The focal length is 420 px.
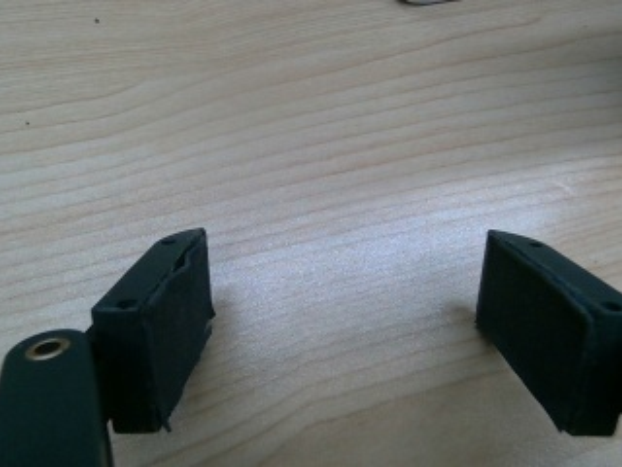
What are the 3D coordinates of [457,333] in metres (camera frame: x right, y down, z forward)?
(0.036, 0.025, 0.105)

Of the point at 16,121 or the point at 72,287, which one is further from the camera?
the point at 16,121

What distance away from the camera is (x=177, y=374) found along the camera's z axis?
2.87 inches

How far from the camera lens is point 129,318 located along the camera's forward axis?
0.06 meters

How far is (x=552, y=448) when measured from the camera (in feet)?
0.30

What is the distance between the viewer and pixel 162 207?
122 mm

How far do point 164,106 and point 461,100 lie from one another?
101mm

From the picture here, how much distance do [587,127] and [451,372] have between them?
98mm

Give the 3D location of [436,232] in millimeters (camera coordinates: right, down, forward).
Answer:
(35, 0, 119)

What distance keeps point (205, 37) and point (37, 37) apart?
64mm

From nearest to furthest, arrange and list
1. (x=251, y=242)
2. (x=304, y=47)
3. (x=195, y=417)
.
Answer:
(x=195, y=417) < (x=251, y=242) < (x=304, y=47)

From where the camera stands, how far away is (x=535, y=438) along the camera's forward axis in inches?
3.66

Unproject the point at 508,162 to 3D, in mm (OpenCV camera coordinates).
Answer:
(61, -22, 132)

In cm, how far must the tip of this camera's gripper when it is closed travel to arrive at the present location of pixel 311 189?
2.5

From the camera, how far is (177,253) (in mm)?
79

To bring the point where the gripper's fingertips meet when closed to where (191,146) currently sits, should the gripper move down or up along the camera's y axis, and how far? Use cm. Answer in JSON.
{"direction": "up", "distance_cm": 3.5}

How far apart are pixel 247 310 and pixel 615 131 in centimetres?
13.1

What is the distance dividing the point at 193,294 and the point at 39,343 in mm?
27

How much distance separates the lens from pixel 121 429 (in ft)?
0.22

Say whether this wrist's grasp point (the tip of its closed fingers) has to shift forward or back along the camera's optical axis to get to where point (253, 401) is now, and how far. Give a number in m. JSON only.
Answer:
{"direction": "back", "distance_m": 0.018}

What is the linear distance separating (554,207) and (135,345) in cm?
11.8

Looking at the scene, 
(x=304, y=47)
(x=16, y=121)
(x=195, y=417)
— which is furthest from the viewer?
(x=304, y=47)

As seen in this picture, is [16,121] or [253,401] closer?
[253,401]

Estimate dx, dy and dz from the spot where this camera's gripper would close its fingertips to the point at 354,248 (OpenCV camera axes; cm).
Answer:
(0.4, -0.4, 0.2)

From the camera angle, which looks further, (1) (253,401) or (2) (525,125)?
(2) (525,125)

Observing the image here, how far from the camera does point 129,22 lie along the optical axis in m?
0.16

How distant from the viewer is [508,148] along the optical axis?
13.5cm
